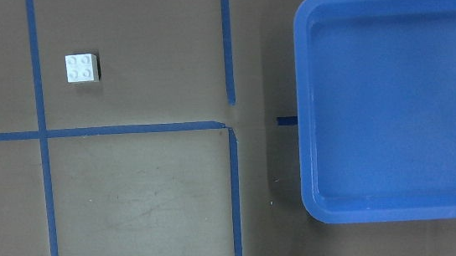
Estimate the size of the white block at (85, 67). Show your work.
True size ~ 3.7 cm
Edge pixels: (66, 69), (98, 67)
Apparent size = sqrt((98 - 66)**2 + (69 - 67)**2) = 32 px
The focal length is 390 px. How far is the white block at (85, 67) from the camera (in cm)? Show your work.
Distance from the camera = focal length * true size / apparent size = 390 * 3.7 / 32 = 45.1 cm
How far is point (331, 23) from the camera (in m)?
0.46
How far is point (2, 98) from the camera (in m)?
0.49
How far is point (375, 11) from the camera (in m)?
0.46
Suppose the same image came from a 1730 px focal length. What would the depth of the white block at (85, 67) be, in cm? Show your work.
Distance from the camera = focal length * true size / apparent size = 1730 * 3.7 / 32 = 200.0 cm
